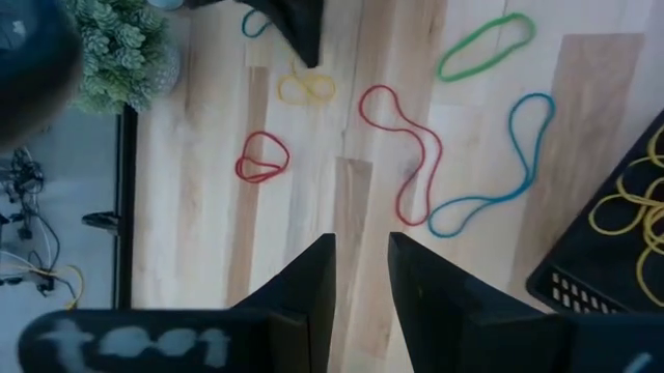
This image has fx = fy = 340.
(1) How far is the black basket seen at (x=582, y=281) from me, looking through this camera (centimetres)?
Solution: 25 centimeters
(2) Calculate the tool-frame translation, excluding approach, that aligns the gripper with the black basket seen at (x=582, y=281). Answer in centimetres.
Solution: right by 17 centimeters and down by 9 centimeters
